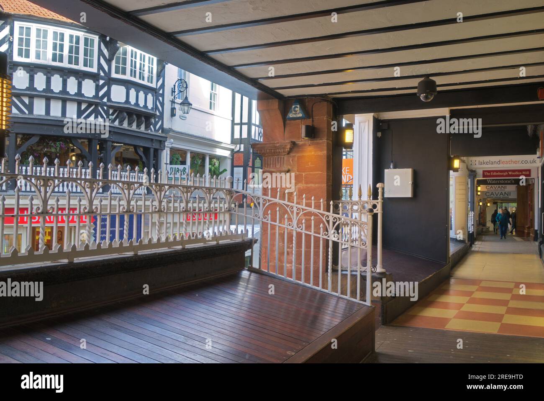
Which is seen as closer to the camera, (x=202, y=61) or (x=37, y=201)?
(x=202, y=61)

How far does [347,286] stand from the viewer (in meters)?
6.00

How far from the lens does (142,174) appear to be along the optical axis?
14.5 ft

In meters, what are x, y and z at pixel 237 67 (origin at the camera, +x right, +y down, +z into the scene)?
(-0.45, -1.75, 5.77)

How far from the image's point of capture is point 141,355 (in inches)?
105

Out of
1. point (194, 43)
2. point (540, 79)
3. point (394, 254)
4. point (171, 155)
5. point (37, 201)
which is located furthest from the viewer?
point (171, 155)

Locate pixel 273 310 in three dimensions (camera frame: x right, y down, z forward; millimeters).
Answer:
(18, 1029, 4113)

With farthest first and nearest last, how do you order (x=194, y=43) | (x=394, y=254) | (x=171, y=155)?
(x=171, y=155)
(x=394, y=254)
(x=194, y=43)

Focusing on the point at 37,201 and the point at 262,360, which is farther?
the point at 37,201

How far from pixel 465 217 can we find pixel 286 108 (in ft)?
37.0

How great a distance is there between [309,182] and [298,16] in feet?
10.7

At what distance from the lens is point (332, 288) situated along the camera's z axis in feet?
19.7

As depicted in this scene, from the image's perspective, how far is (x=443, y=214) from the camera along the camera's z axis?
9367 mm

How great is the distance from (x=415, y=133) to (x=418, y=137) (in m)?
0.11

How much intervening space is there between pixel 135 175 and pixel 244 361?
2138 mm

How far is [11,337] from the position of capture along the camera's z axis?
8.68 ft

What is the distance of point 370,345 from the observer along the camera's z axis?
14.8 ft

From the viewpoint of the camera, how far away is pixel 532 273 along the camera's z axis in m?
9.72

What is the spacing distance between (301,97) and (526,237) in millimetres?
18248

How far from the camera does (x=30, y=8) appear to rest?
1573 cm

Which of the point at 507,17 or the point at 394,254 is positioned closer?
the point at 507,17

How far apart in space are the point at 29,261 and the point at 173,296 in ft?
4.21

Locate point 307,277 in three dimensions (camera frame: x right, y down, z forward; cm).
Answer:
(57, 123, 705)
